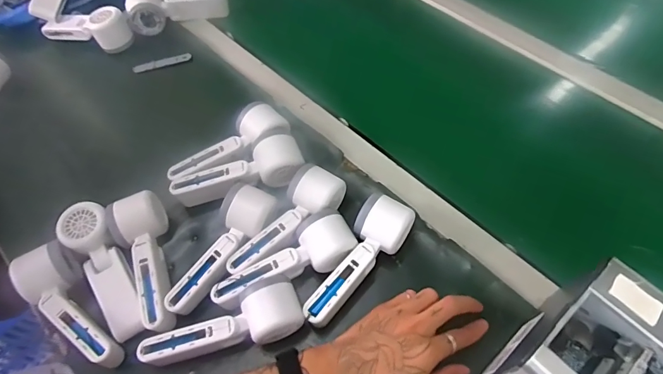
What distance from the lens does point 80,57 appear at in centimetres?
75.9

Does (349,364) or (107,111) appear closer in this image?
(349,364)

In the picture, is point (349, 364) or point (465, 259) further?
point (465, 259)

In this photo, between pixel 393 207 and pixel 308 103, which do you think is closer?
pixel 393 207

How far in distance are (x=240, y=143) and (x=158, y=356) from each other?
271 mm

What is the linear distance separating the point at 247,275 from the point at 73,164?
1.336 ft

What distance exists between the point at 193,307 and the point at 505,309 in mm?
349

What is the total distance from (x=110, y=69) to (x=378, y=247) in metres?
0.59

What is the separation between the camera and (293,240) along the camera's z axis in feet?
1.60

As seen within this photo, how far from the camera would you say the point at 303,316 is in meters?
0.45

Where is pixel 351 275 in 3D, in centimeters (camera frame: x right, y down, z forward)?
(2.1, 9.6, 45.5)

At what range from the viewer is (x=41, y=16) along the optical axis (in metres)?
0.72

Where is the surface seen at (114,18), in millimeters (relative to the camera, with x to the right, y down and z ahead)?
(-354, -273, 681)

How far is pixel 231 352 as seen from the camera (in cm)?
46.1

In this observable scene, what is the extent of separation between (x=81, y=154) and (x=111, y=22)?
221 millimetres

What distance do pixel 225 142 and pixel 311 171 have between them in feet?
0.43

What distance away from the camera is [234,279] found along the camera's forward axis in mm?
470

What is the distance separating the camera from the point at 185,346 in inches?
16.91

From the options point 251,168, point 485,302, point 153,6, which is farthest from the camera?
point 153,6

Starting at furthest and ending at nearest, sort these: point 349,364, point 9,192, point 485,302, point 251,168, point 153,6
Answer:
point 153,6, point 9,192, point 251,168, point 485,302, point 349,364

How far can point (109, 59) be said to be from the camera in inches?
29.39

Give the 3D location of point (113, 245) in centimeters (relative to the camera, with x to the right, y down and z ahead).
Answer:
(-25.9, 7.0, 49.8)

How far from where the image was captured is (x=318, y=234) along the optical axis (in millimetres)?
482
